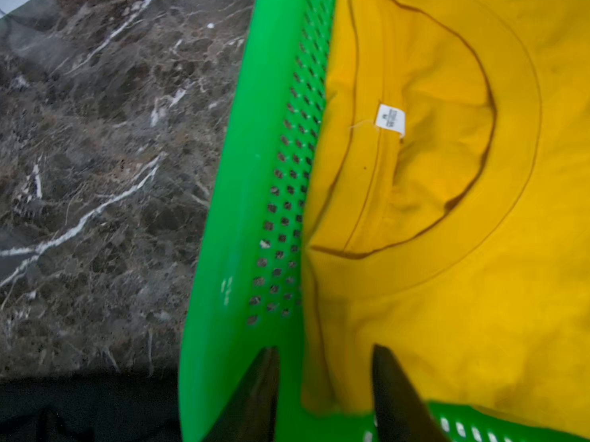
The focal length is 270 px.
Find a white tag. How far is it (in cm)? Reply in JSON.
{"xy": [391, 117], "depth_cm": 14.8}
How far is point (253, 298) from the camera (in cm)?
11.1
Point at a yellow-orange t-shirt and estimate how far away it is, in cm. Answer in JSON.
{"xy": [510, 238], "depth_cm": 13.2}
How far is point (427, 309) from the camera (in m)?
0.129
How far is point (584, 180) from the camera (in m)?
0.130
